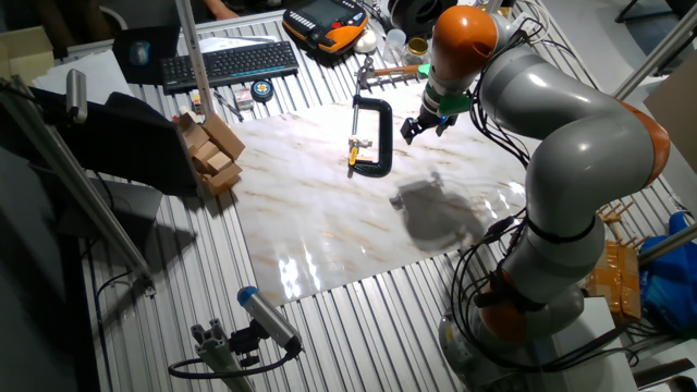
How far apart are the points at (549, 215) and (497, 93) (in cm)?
23.8
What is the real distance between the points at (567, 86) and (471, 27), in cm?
23.1
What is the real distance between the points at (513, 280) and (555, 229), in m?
0.18
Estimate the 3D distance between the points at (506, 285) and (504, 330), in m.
0.09
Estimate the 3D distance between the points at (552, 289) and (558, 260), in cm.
6.9
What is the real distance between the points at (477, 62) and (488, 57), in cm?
2.4
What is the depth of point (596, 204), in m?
0.73
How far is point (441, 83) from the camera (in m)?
1.08
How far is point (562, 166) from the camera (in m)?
0.70
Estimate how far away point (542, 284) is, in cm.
88.0
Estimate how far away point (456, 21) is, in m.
0.95
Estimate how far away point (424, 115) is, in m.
1.22
